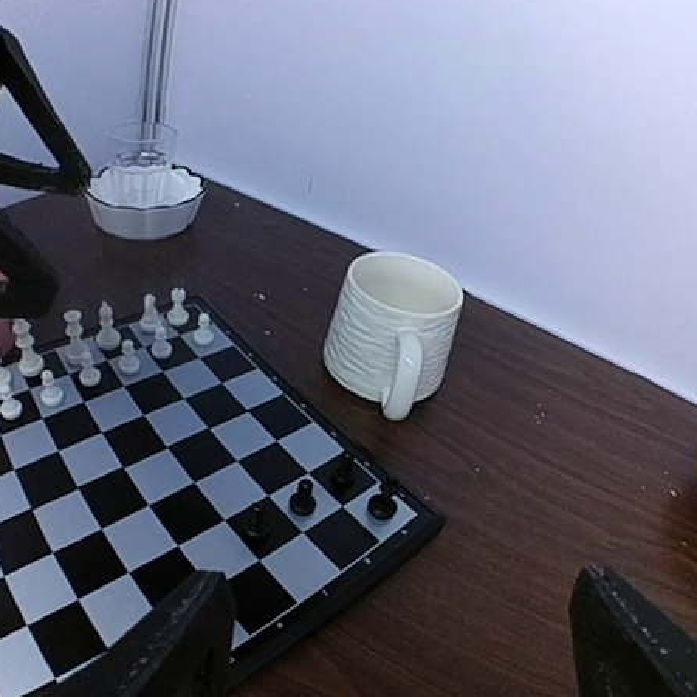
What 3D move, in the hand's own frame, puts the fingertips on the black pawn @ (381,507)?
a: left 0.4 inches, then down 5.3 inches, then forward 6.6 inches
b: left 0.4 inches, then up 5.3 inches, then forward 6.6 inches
a
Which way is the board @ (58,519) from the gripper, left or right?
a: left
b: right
a
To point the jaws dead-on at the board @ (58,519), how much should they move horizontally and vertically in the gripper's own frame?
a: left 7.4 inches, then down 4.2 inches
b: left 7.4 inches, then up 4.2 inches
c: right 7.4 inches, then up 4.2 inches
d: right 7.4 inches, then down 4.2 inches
a
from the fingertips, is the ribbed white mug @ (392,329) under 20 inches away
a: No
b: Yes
b
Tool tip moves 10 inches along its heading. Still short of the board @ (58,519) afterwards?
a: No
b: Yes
a
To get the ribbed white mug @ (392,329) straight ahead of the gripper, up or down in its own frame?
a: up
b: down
b
